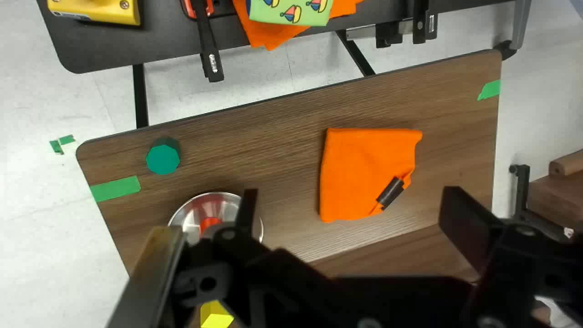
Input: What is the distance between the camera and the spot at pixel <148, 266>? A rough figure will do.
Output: around 4in
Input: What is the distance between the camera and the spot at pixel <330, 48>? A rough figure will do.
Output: around 45in
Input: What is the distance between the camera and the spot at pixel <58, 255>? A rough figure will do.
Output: around 46in
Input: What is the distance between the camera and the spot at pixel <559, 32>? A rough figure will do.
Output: around 52in
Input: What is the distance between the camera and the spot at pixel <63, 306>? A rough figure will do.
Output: around 49in
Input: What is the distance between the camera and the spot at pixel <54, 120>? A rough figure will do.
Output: around 40in
